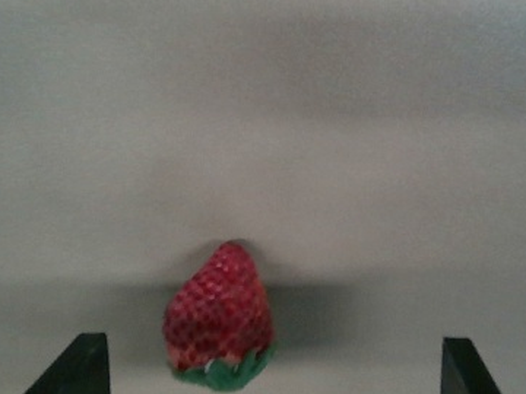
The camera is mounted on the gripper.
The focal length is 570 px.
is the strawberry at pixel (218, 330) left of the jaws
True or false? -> True.
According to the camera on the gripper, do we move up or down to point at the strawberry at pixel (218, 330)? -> up
